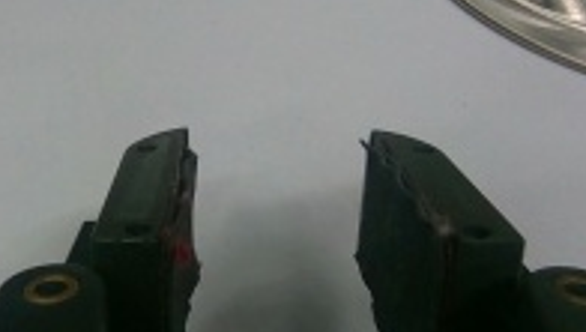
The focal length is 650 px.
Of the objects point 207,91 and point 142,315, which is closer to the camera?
point 142,315

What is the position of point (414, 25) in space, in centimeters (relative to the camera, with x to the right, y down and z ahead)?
(2.9, -3.5, 16.4)

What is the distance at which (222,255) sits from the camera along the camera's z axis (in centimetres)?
12.6

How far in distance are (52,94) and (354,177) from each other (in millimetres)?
74

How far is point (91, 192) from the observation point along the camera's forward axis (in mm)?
133

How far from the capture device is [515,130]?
0.145 m

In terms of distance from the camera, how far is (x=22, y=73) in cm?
15.4

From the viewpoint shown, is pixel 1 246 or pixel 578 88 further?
pixel 578 88

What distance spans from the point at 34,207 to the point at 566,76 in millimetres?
121

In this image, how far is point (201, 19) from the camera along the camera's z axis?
0.540 ft

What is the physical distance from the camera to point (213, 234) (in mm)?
129

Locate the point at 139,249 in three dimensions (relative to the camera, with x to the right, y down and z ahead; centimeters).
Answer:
(-1.7, 0.9, 6.8)

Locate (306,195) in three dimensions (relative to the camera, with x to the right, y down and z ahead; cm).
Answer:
(0.2, 0.6, 13.4)

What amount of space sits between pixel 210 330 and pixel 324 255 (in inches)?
1.03

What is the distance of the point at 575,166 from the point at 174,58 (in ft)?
0.301

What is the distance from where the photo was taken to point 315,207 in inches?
5.23

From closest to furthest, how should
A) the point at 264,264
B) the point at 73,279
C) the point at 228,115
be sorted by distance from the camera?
the point at 73,279 → the point at 264,264 → the point at 228,115

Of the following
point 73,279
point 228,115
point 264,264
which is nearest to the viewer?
point 73,279

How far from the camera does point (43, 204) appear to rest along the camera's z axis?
0.132m

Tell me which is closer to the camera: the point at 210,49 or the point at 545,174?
the point at 545,174

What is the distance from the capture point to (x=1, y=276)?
12.2 centimetres
